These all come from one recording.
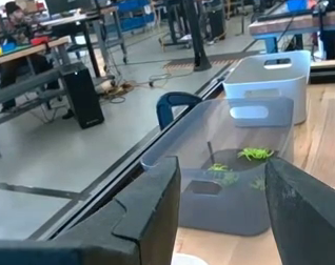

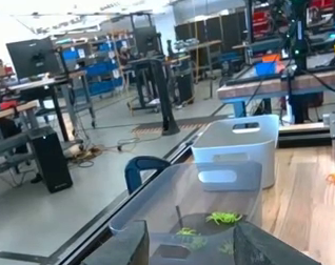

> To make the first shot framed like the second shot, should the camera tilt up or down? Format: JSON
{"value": "up"}
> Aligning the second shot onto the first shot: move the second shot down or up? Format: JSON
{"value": "up"}
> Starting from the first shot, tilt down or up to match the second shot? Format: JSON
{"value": "up"}
